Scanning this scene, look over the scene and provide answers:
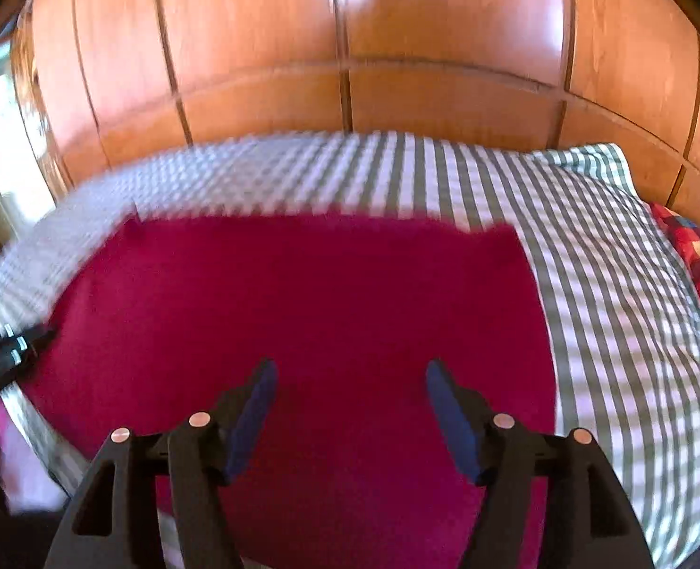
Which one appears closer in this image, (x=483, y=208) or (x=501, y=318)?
(x=501, y=318)

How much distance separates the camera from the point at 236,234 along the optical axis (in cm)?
24.4

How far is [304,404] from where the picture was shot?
145 millimetres

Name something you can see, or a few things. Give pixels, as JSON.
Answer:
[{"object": "matching pillow", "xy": [600, 165]}]

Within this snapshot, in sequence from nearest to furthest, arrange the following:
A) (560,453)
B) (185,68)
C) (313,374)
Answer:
1. (560,453)
2. (313,374)
3. (185,68)

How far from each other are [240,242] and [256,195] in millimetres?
100

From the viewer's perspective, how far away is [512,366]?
0.148m

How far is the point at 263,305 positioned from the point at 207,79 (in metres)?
0.534

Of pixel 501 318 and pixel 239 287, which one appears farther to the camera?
pixel 239 287

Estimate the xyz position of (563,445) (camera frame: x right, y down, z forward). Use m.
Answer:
(0.065, 0.048, 0.060)

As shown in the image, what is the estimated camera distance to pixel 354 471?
0.120 meters

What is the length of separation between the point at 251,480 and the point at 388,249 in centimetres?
17.8

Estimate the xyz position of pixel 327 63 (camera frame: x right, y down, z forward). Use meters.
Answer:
(-0.036, -0.370, 0.385)

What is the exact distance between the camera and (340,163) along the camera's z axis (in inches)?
13.59

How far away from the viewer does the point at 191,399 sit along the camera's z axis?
0.148 m

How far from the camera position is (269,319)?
0.183m

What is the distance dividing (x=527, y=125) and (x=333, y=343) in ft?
1.561

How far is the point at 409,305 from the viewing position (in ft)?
0.601
